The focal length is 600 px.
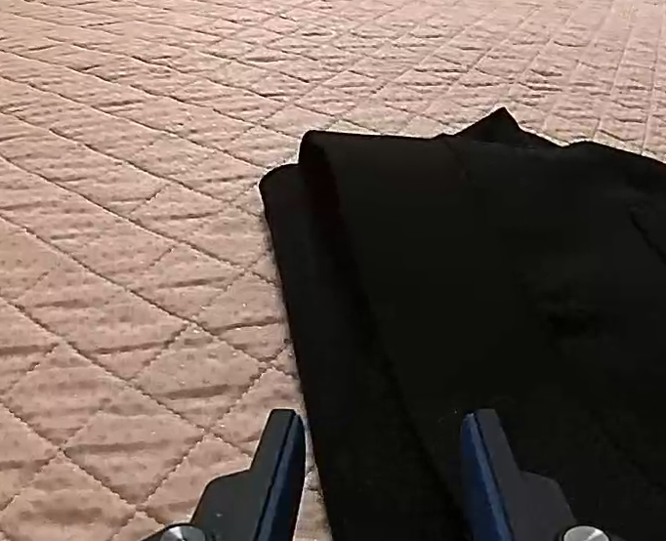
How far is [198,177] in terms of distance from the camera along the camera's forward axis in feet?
0.842

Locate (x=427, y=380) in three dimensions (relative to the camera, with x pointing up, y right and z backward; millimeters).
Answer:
(-28, 24, -151)

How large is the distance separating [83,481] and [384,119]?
0.231 metres

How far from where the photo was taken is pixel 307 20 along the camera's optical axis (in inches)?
16.38

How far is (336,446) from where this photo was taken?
0.148m

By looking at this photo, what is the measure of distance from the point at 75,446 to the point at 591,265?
0.170 metres

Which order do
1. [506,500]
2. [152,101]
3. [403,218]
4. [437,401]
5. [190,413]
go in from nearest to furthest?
[506,500] → [437,401] → [190,413] → [403,218] → [152,101]

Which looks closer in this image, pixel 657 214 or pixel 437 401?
pixel 437 401

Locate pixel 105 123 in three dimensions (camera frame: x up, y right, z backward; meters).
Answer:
(0.075, -0.117, -0.288)

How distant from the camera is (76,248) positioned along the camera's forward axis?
21.8 cm

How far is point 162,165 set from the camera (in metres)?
0.263

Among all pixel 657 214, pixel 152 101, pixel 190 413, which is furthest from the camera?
pixel 152 101

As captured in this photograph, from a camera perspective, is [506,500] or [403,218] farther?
[403,218]

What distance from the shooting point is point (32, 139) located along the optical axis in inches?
10.78

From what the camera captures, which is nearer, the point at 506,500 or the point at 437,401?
the point at 506,500

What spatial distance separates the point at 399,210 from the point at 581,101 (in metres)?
0.233

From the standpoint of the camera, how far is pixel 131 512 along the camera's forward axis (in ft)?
0.469

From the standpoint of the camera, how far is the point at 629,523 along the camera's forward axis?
12.1cm

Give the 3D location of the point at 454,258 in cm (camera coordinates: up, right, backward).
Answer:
(0.4, 3.7, -18.1)

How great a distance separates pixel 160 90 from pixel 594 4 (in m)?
0.493

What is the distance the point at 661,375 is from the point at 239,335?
0.430 ft

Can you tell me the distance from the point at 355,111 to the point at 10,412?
0.740 feet

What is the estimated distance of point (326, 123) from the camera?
299mm
